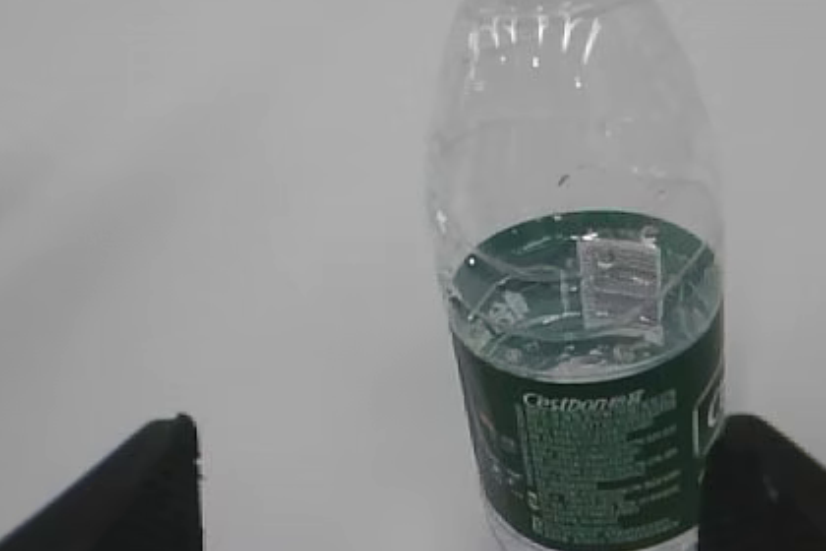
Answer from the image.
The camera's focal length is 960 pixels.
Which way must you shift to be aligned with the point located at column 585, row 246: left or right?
right
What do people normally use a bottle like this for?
Holding a drink, such as water
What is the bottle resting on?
A plain, pale grey surface
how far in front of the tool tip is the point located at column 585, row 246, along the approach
0.065 metres
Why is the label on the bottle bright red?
It isn't red; it's dark green
